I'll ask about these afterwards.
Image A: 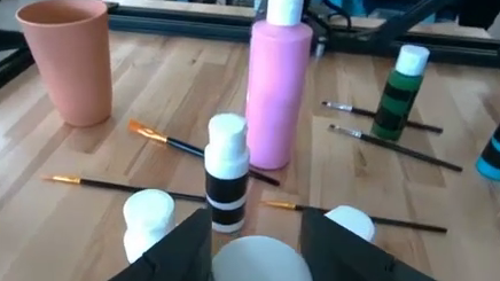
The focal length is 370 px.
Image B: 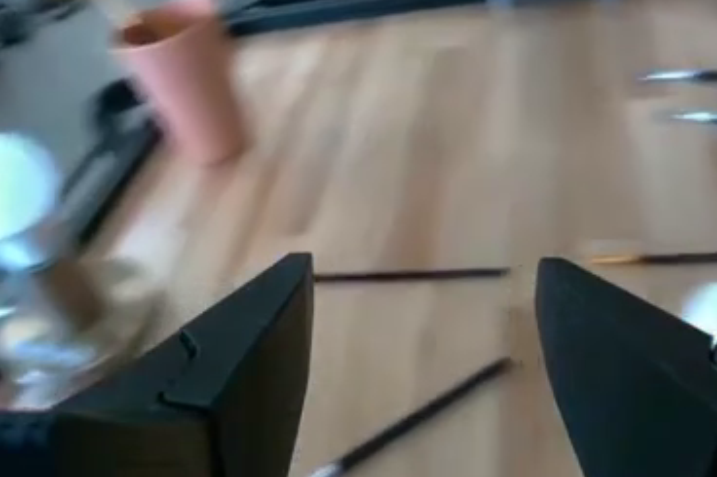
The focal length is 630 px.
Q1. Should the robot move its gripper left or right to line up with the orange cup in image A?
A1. left

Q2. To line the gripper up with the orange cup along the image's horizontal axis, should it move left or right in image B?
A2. left

